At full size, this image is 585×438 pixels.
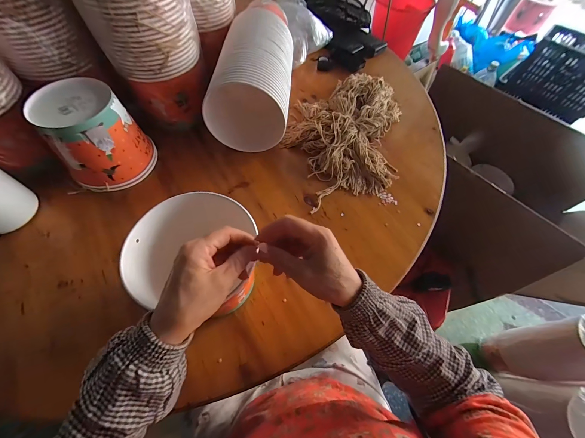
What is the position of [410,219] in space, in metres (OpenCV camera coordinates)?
(0.237, 0.001, 0.505)

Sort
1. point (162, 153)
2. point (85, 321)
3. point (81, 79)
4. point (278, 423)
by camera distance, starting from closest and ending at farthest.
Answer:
1. point (278, 423)
2. point (85, 321)
3. point (81, 79)
4. point (162, 153)

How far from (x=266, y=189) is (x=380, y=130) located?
0.320m

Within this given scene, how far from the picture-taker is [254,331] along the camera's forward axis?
389 mm

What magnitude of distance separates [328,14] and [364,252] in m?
0.806

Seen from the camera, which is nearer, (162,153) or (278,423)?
(278,423)

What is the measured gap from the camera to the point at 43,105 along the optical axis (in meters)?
0.417

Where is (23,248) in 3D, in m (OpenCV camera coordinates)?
(-0.466, 0.051, 0.434)

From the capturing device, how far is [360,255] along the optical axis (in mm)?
464

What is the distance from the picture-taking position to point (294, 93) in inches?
27.14

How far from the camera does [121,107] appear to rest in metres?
0.449

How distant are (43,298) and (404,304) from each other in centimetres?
54.0

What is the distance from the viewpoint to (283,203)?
1.673 ft

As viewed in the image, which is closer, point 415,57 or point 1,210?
point 1,210

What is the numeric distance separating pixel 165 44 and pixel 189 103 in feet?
0.425

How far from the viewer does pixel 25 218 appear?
0.455 meters

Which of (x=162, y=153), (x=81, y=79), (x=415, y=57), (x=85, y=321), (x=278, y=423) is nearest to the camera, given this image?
(x=278, y=423)

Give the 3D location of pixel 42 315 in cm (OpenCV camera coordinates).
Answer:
(-38.5, 14.9, 38.6)

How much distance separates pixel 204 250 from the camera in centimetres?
24.3

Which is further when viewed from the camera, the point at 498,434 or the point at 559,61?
the point at 559,61

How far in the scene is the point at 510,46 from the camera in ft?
5.725

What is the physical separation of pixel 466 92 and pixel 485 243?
1.699ft

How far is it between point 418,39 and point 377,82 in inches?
70.55
